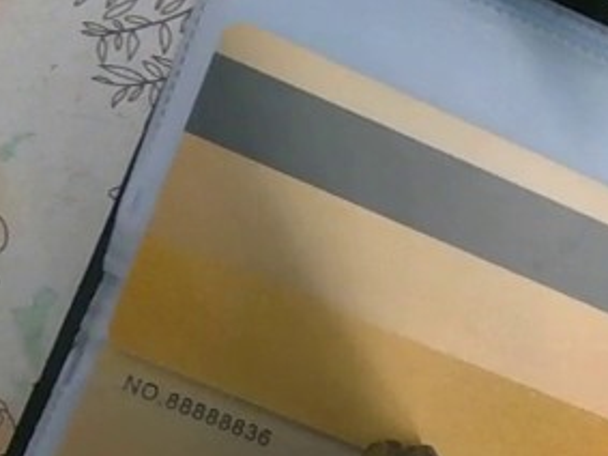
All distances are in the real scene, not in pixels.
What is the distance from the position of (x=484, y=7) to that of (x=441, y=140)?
0.94 inches

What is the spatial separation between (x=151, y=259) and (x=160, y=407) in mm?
23

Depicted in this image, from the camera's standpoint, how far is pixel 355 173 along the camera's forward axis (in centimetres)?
15.2

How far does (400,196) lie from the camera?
151 mm

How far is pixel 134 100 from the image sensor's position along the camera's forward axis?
0.542ft

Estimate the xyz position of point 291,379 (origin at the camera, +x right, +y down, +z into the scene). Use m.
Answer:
(-0.002, 0.024, 0.148)

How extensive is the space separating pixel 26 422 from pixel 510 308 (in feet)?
0.265

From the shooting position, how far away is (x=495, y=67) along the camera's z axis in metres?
0.155

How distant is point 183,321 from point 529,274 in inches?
2.21

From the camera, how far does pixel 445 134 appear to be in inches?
6.02

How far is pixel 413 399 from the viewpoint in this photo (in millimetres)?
147

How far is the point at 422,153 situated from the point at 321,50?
0.076 feet

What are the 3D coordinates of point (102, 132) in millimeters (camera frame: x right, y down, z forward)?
(-33, -16, 164)

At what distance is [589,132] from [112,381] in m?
0.088

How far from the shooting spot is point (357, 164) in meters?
0.152

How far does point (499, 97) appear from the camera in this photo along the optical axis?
0.154 meters

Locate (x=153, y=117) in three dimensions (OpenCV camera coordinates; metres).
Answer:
(-0.024, -0.018, 0.161)

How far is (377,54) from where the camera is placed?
15.5 cm
